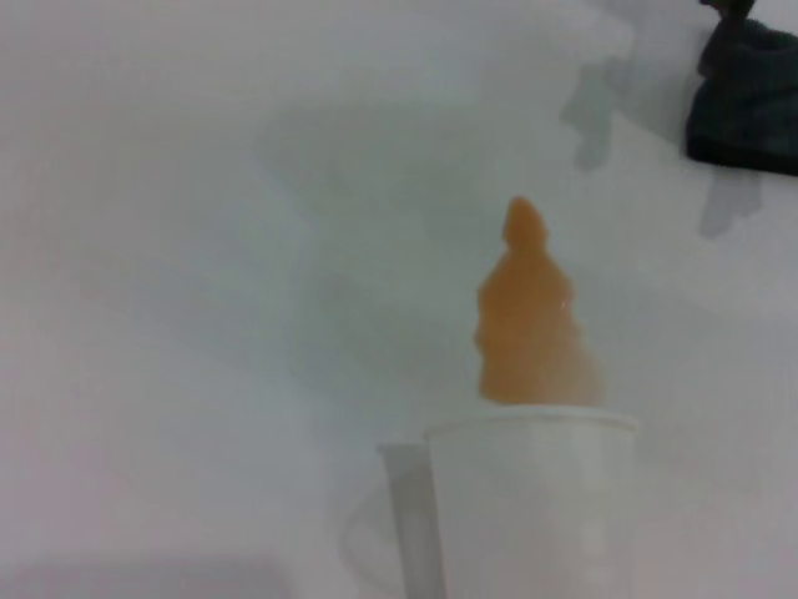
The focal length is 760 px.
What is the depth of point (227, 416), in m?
0.295
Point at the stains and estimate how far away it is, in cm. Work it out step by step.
Position in the image: (529, 312)
Edges: (478, 307), (573, 299)
Size in pixels = sqrt((573 - 478)**2 + (307 - 299)**2) = 95 px
True size ~ 4.3 cm
Distance from the camera = focal length * true size / size in pixels = 760 * 4.3 / 95 = 34.4 cm
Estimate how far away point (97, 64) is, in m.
0.371
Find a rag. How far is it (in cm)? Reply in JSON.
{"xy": [747, 101], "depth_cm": 38.1}
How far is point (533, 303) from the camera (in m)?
0.332
